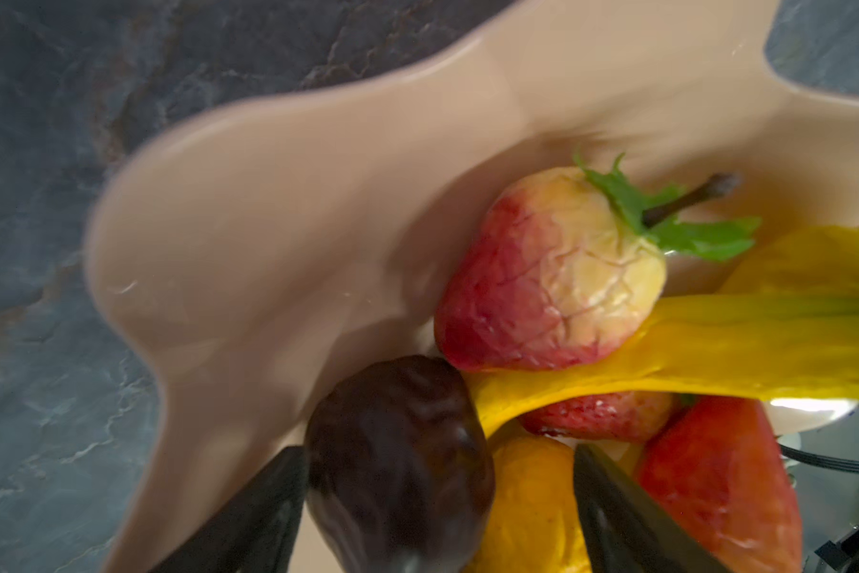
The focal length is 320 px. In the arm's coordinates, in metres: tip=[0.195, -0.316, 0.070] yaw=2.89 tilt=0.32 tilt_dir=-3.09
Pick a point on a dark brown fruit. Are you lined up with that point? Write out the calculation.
Dark brown fruit: pixel (401, 460)
Going straight down, the gripper lands at: (430, 464)
Error right in the image ≈ -0.010 m
Error up in the image ≈ 0.010 m
Image right, in the arm's axes = (cos(yaw), sin(yaw)) = (cos(2.89), sin(2.89)) = (-0.969, 0.249)
Image up, in the arm's axes = (-sin(yaw), cos(yaw)) = (-0.249, -0.969)
Move = error right * image right + error up * image up = -0.010 * (-0.969, 0.249) + 0.010 * (-0.249, -0.969) = (0.007, -0.012) m
Goal = tip + move = (0.195, -0.316) + (0.007, -0.012) = (0.202, -0.328) m
Distance to move = sqrt(0.007^2 + (-0.012)^2) = 0.014 m
Lined up (within 0.02 m)? 0.014 < 0.02, so yes
